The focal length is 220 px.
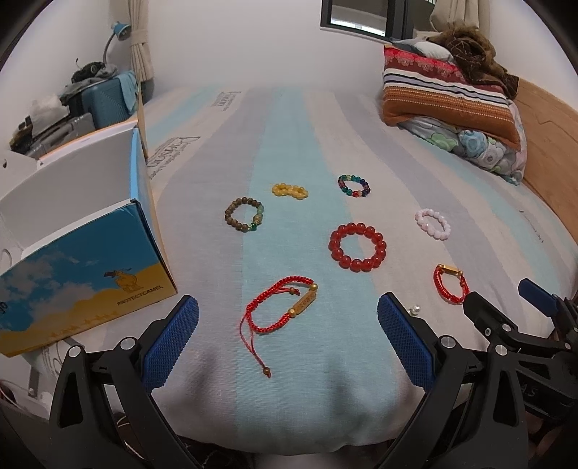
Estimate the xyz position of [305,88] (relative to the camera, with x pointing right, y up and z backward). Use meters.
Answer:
(0.100, 0.812, -1.015)

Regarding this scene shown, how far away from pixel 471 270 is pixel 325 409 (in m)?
0.286

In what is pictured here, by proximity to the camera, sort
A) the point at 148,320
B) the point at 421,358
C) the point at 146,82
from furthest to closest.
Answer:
the point at 146,82 > the point at 148,320 > the point at 421,358

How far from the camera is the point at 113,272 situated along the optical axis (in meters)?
0.141

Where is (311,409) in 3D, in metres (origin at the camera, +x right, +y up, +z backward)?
(0.019, -0.139, -0.139)

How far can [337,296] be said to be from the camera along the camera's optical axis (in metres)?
0.219

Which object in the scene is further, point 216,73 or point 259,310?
point 216,73

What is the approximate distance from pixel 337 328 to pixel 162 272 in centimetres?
16.9

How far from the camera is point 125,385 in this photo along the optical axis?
4.2cm

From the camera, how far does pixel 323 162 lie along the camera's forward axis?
1.442ft

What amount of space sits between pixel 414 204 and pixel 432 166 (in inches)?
11.70

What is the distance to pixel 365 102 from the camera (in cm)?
95.9

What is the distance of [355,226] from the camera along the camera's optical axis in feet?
0.933

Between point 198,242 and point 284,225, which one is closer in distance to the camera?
point 198,242

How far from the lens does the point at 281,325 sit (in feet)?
0.624

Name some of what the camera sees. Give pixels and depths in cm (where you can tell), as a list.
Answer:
- bed (289, 415): 13.4 cm
- gold tube bead (303, 303): 20.6 cm
- open shoebox (82, 274)

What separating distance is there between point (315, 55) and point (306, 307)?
1.265 metres

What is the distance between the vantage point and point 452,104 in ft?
1.902
